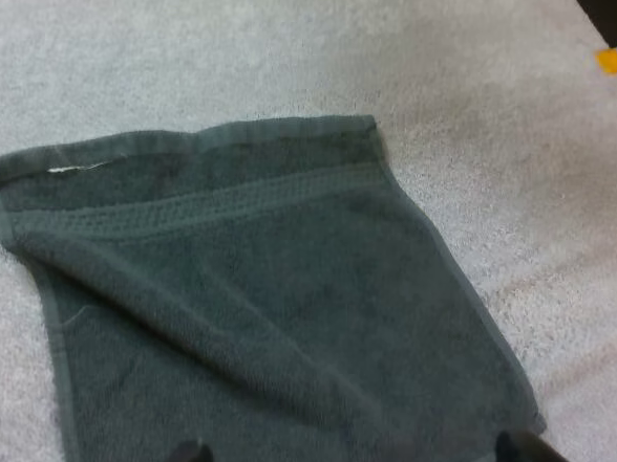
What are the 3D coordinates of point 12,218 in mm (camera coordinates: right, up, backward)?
(-139, 6, -307)

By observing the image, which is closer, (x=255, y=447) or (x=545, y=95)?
(x=255, y=447)

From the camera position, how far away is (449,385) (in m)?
0.333

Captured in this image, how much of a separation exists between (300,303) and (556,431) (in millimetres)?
154

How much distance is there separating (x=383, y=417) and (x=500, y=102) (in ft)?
0.761

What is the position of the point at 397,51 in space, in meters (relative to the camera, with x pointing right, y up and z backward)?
(0.058, 0.118, -0.419)

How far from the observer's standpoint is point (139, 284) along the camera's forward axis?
30.6 centimetres

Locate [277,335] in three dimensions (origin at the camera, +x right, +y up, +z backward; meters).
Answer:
(-0.015, -0.052, -0.316)

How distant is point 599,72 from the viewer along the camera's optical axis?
1.558 feet

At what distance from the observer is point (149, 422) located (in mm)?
287

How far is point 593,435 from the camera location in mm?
346

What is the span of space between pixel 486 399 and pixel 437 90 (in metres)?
0.199

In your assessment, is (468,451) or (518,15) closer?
(468,451)

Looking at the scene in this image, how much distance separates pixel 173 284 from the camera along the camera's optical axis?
0.312m

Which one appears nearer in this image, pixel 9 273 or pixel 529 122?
pixel 9 273

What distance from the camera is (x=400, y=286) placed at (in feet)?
1.148

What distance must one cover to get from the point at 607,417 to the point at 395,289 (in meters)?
0.139

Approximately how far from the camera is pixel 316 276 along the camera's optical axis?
339 millimetres

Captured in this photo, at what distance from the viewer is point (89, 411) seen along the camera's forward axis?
28.3cm

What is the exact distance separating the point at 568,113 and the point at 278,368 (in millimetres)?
281

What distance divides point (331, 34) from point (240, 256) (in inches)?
6.52
